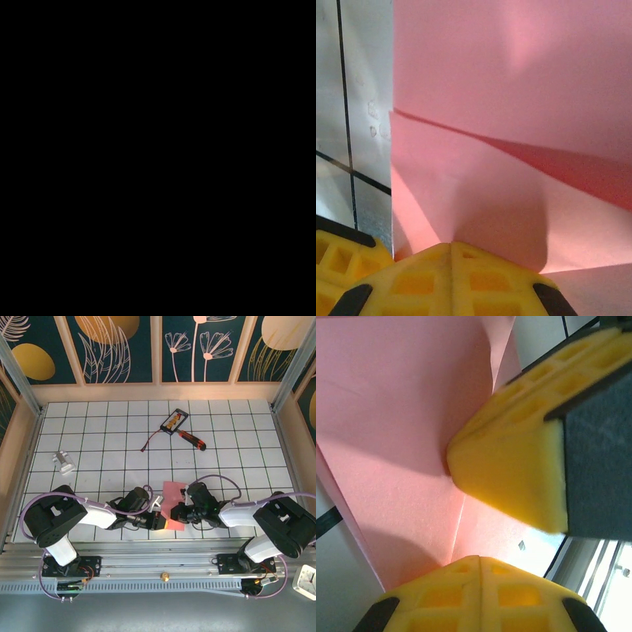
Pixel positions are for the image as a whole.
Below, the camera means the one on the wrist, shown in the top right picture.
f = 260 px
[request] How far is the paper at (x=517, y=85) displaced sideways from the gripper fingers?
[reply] right: 0.017 m
